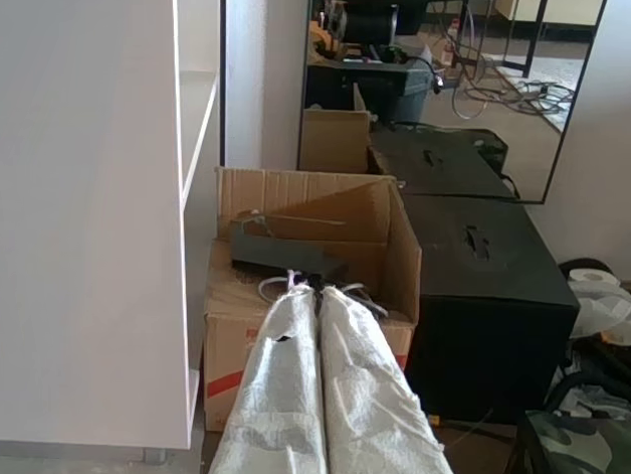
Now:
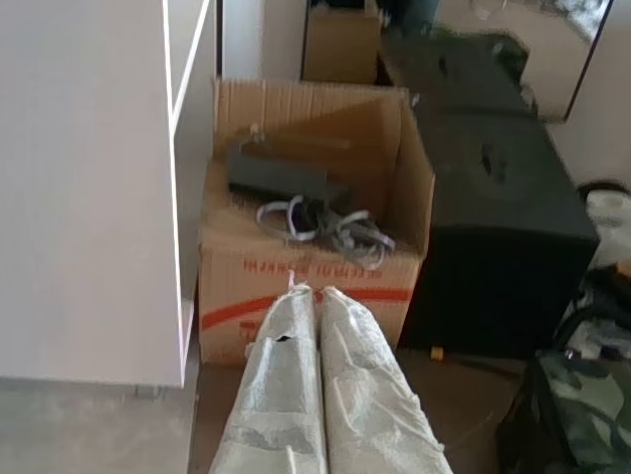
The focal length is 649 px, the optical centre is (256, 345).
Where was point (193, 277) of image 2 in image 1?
[199, 347]
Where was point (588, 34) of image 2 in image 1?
[561, 129]
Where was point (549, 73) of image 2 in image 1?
[527, 164]
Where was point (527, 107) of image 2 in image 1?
[509, 193]
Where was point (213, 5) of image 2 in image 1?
[216, 108]
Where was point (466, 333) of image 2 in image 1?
[460, 399]
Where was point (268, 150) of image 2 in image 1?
[268, 231]
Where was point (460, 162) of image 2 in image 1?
[446, 240]
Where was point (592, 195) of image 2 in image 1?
[573, 271]
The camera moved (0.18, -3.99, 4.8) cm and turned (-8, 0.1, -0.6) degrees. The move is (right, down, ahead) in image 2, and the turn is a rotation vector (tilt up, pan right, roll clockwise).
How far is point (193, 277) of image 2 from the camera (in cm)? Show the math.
In image 1: (199, 347)
Lens distortion: small
Corrected for the turn = (199, 347) rotated by (8, -0.1, 0.6) degrees = (198, 255)
Shift in y = 255 - 277 = -22 px
Pixels from centre = 255 - 345 = -90 px
Depth = (focal length · move down - pixels from centre · move ahead) / shift = (649 · (-3.99) - (-90) · 4.8) / (-22) = (-2589.51 - (-432)) / (-22) = -2157.51 / (-22) = 98.1 cm
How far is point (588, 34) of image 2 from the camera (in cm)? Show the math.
In image 1: (561, 129)
Lens distortion: small
Corrected for the turn = (561, 129) rotated by (8, -0.1, 0.6) degrees = (580, 26)
Shift in x = 580 - 588 = -8 px, too small to triangulate
Depth ≈ 108.4 cm
